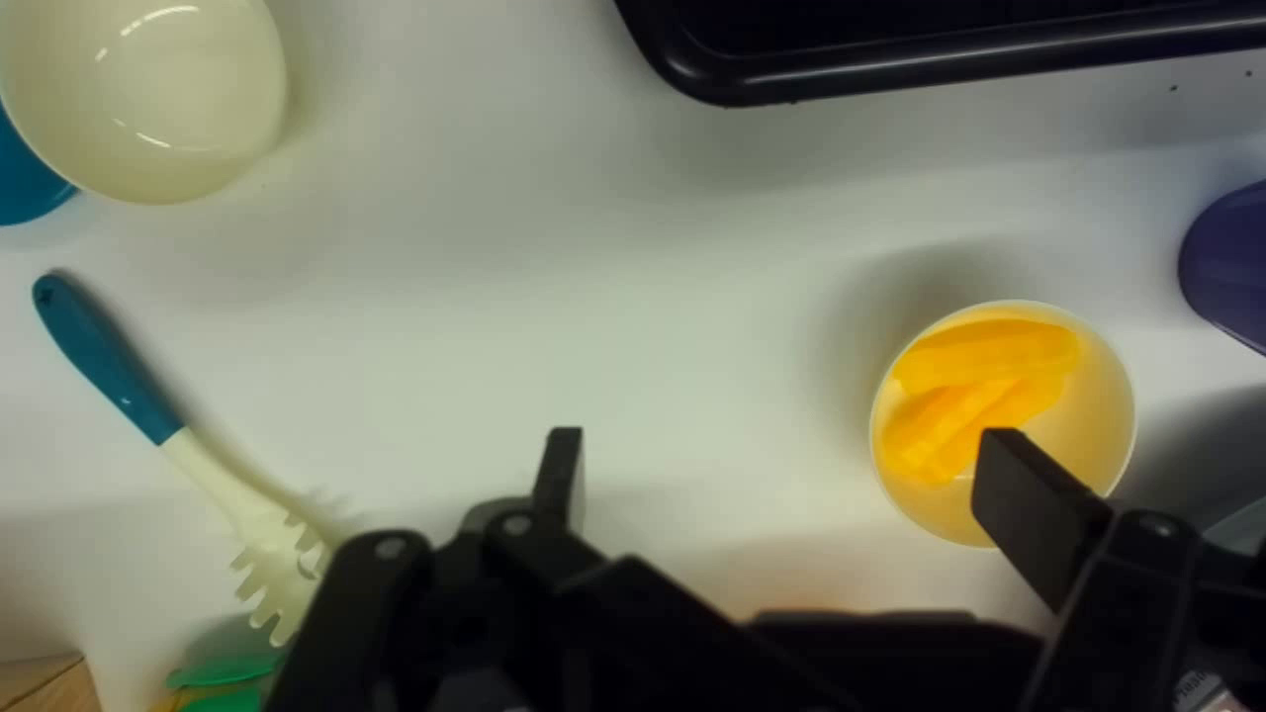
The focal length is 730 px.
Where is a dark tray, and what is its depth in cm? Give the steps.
Pixel: (890, 74)
Endpoints: (642, 53), (1214, 53)
Span in pixels = 1214 - 642 = 572 px
Physical span ≈ 16.8 cm
Depth = focal length * physical span / span in pixels = 730 * 16.8 / 572 = 21.4 cm
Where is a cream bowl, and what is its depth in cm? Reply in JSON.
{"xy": [1087, 435], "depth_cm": 23.6}
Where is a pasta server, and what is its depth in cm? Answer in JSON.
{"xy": [108, 366], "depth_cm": 26.1}
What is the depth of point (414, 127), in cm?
24.9
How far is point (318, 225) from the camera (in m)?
0.258
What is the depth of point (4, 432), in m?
0.280
